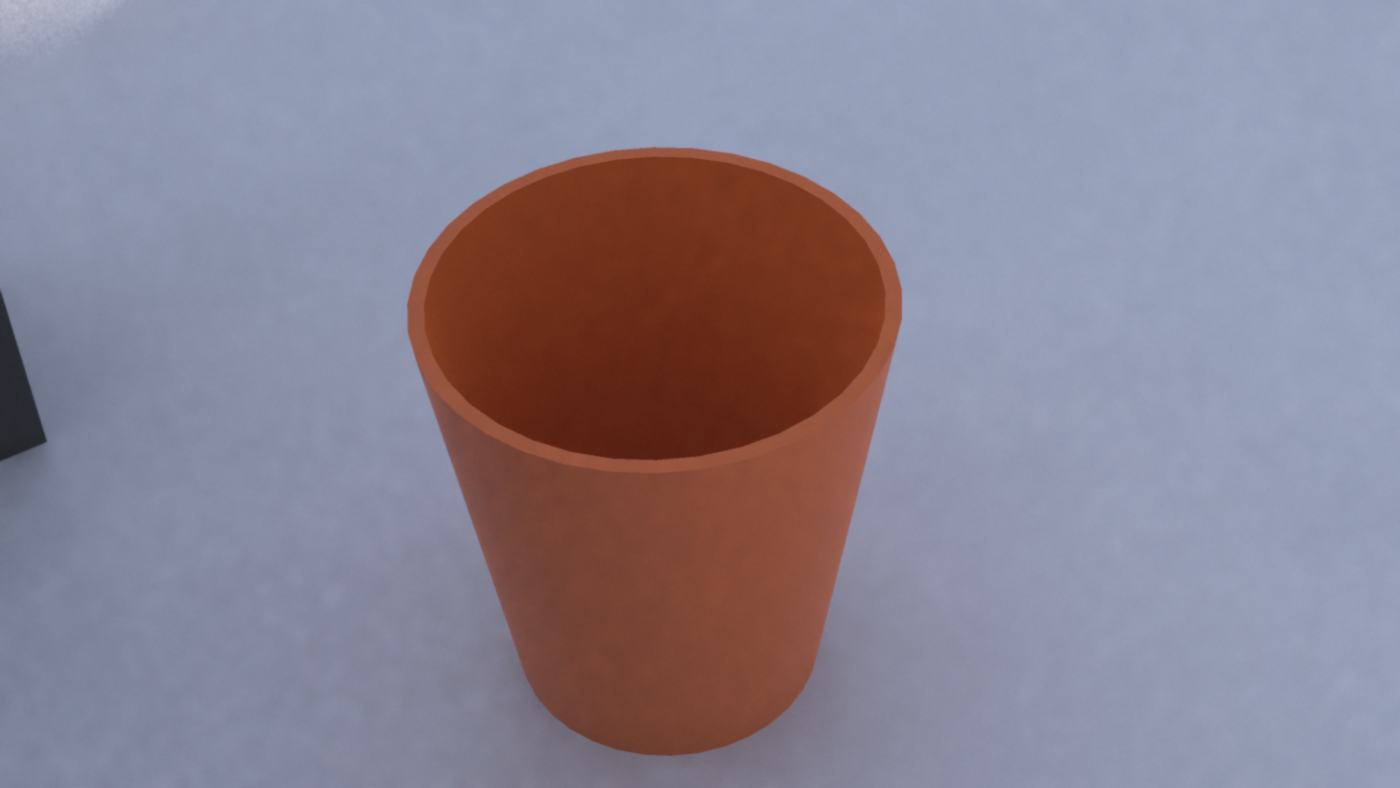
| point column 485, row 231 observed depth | 42.0 centimetres. |
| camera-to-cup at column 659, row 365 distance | 45.7 centimetres. |
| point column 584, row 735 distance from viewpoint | 44.4 centimetres. |
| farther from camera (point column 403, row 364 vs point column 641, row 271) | Point column 403, row 364. |
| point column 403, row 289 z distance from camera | 54.4 centimetres. |
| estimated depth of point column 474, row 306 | 42.3 centimetres. |
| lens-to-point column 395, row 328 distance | 53.4 centimetres. |
